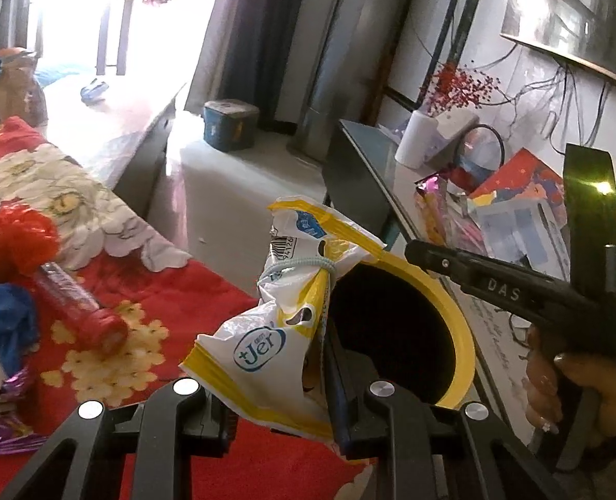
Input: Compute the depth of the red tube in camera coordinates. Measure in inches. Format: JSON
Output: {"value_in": 6.8}
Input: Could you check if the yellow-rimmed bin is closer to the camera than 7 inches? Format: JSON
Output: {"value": false}
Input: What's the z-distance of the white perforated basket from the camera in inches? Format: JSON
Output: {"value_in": null}
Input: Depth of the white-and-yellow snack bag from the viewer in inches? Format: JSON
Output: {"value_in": 3.5}
